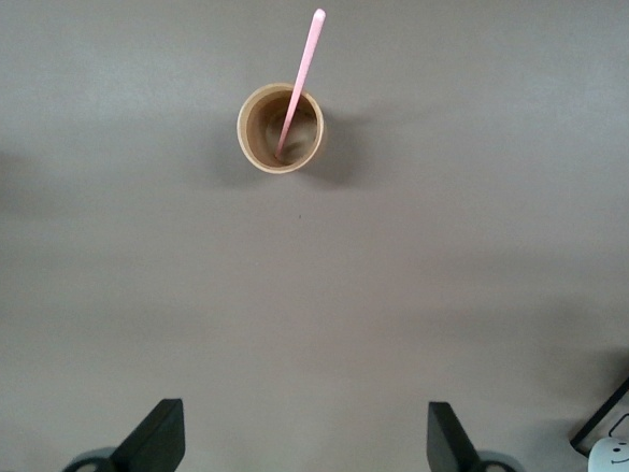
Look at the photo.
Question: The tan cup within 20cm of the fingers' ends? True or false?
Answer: False.

